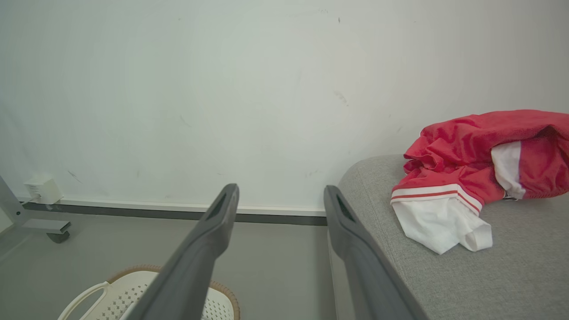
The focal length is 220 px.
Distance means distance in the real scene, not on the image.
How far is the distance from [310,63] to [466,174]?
0.40 meters

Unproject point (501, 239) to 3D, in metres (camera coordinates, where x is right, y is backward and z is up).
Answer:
(0.245, -0.229, -0.070)

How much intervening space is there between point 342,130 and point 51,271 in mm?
957

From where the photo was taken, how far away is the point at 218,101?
570mm

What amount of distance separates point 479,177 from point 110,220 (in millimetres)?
1074

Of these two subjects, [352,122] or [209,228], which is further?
[352,122]

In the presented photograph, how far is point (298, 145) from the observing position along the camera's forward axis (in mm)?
613

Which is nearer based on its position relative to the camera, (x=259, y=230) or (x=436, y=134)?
(x=436, y=134)

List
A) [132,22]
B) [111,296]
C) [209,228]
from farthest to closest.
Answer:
[132,22] → [111,296] → [209,228]

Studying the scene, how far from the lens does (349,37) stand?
471 mm

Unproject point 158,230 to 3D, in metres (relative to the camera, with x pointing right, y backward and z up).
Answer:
(-0.442, -0.759, -0.190)

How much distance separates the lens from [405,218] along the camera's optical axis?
0.28 metres

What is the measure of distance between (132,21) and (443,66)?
737 mm

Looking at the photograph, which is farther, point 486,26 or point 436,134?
point 486,26

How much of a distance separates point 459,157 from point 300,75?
0.38 metres

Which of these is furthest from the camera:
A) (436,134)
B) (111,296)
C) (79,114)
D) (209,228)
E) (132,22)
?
(79,114)

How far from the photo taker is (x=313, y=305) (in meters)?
0.53

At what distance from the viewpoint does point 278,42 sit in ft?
1.61

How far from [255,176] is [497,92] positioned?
0.67 m

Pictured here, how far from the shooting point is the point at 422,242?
0.815 ft

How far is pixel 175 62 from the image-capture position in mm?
531

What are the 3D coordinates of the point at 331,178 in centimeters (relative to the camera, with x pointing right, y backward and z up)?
(14.7, -65.9, -0.2)

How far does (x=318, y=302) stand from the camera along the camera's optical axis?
1.759 feet
